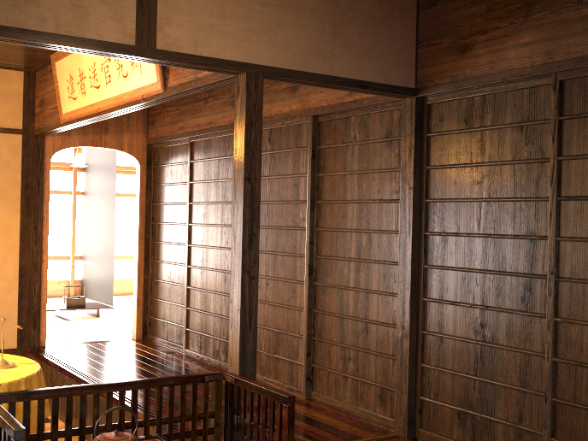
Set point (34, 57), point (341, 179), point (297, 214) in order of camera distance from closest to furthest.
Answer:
point (341, 179) → point (297, 214) → point (34, 57)

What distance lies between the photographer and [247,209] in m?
3.84

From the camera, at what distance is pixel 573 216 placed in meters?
3.63

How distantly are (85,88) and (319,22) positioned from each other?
235cm

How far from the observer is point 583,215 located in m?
3.59

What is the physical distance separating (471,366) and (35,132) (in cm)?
467

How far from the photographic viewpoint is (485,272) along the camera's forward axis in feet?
13.4

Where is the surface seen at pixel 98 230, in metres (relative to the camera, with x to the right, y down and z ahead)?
(-2.88, 0.15, 11.03)

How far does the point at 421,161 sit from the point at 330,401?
5.85 ft

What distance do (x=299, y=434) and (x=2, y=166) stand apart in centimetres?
404

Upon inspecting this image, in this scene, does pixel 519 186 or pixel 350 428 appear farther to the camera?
pixel 350 428

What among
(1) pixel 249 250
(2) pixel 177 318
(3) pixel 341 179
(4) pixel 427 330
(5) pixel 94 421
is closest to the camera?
(5) pixel 94 421

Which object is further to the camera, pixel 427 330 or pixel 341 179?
pixel 341 179

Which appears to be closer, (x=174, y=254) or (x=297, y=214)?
(x=297, y=214)

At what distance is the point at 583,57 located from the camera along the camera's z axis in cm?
358

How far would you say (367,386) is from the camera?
4.88m

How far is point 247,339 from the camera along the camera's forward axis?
3.85 m

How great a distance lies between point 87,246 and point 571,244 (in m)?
8.96

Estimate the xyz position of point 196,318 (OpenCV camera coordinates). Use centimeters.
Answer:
(-87, 88, 675)

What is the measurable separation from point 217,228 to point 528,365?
10.7 ft

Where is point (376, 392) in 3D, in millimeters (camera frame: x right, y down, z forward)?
(518, 1086, 4813)

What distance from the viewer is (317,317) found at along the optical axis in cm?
534

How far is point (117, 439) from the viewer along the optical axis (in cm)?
293
